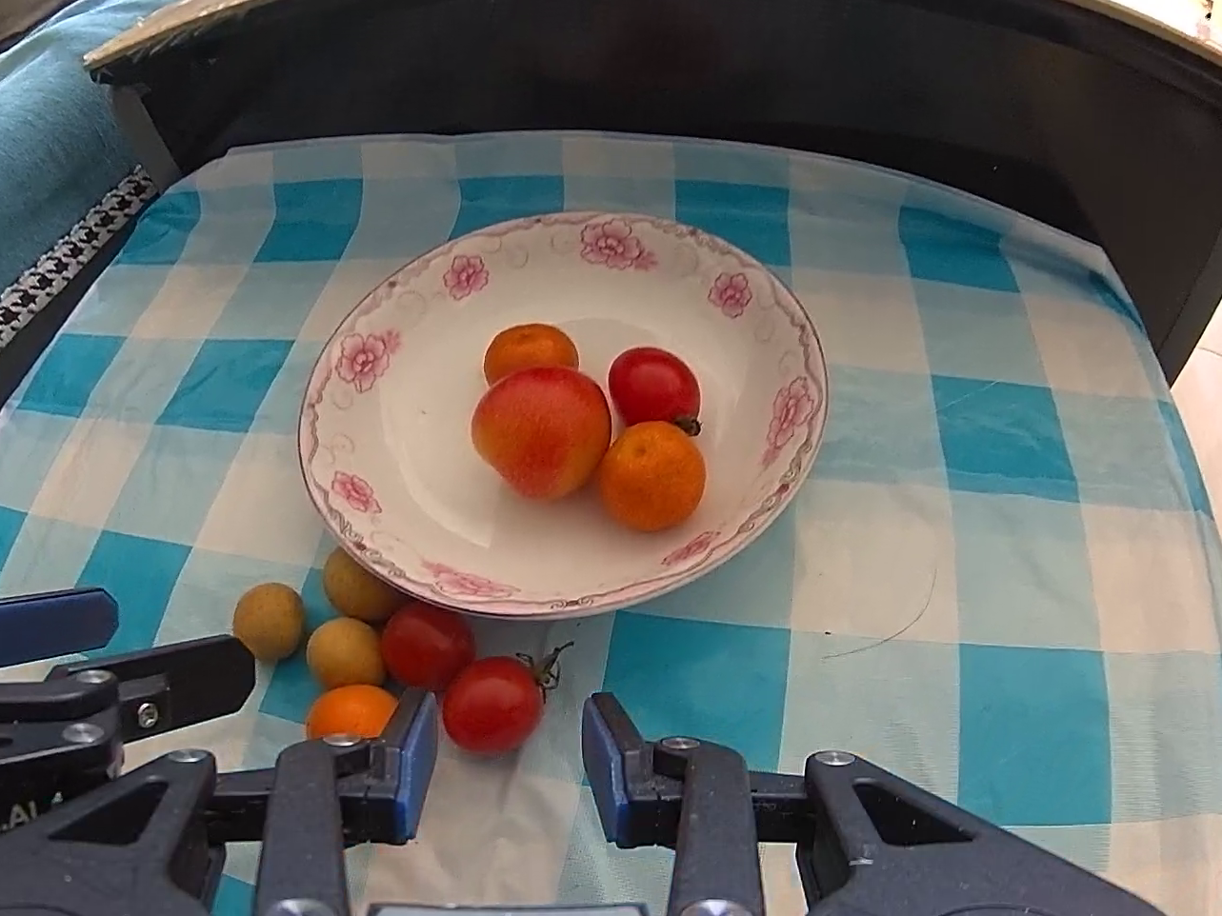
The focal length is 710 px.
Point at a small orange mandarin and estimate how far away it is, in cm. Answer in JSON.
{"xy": [651, 477], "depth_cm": 20.8}
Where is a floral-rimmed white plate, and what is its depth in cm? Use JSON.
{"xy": [396, 477], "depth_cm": 25.4}
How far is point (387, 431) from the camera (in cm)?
26.4
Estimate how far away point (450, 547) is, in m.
0.235
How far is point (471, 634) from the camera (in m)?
0.213
